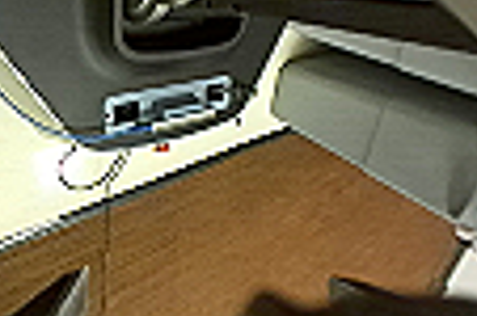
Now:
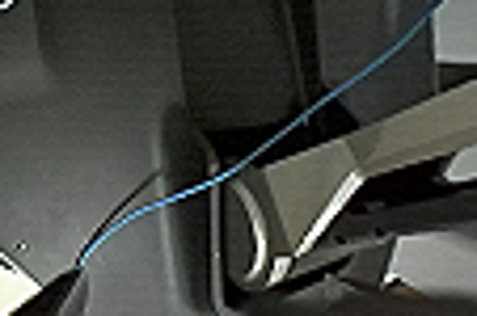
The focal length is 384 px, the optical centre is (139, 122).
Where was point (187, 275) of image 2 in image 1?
[93, 10]
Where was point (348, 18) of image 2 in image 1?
out of view
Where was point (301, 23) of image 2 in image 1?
out of view
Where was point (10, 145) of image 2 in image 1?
out of view
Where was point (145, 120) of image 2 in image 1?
out of view
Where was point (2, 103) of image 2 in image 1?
out of view
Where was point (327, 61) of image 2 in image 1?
out of view
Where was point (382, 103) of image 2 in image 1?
out of view
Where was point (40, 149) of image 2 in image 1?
out of view
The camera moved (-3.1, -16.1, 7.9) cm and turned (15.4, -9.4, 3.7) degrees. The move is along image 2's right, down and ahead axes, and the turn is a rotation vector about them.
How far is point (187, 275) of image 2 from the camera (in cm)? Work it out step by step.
Match in image 1: (93, 10)
Lens distortion: small
With the camera's turn undone = (93, 10) rotated by (-15.4, 9.4, -3.7) degrees = (154, 118)
Disparity in y = 118 - 275 = -157 px
Pixels from centre = 118 - 122 = -4 px
Depth = (focal length * move down - pixels from centre * move ahead) / disparity = (384 * (-16.1) - (-4) * 7.9) / (-157) = (-6182.4 - (-31.6)) / (-157) = -6150.8 / (-157) = 39.2 cm
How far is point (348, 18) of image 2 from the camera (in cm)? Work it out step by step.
Match in image 1: out of view, so can't triangulate
Depth by eye ~ 48.5 cm
